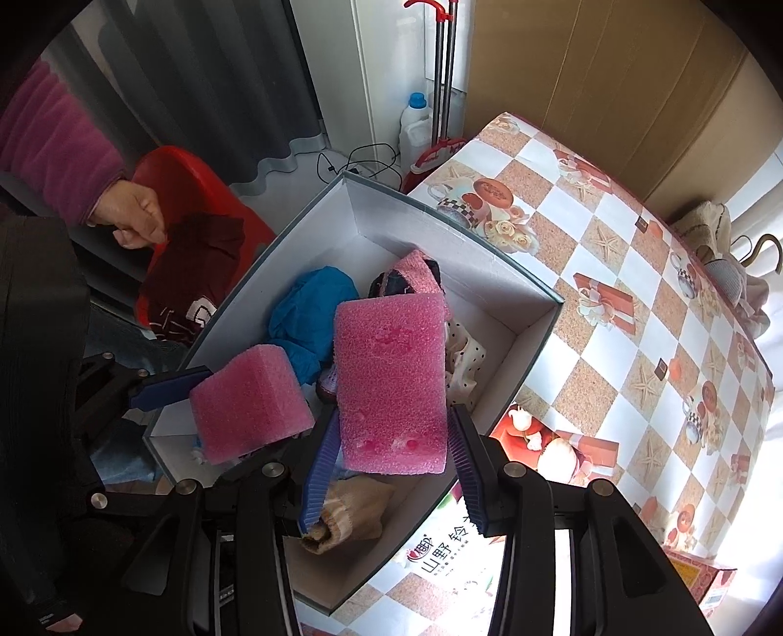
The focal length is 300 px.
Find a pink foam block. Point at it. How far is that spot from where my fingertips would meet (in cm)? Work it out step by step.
Where the fingertips would meet: at (397, 418), depth ≈ 12.9 cm
Pink foam block: at (390, 341), depth ≈ 11.3 cm
Ahead = object depth - fingertip depth = 11.3 - 12.9 = -1.6 cm
Right of the fingertips ≈ -0.3 cm
Down from the fingertips ≈ -3.4 cm
Distance = √(ahead² + right² + down²) = √((-1.6)² + (-0.3)² + (-3.4)²) = 3.8 cm
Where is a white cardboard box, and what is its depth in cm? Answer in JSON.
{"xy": [360, 226], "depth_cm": 29.7}
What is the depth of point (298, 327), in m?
0.242
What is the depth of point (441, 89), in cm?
57.7
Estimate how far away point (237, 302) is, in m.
0.211
